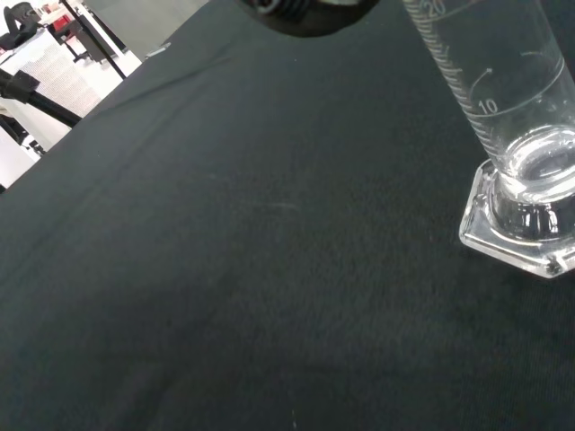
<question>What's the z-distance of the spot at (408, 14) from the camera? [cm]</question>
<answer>I'd estimate 39.3 cm.</answer>
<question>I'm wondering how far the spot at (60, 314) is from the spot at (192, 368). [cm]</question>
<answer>approx 14.1 cm</answer>
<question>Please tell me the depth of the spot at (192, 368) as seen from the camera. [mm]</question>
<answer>Its depth is about 226 mm.</answer>
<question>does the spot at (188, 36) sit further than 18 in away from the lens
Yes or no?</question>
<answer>Yes.</answer>
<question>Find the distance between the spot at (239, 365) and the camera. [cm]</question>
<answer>I'd say 21.2 cm.</answer>
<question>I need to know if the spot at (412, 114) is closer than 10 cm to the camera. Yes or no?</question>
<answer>No.</answer>
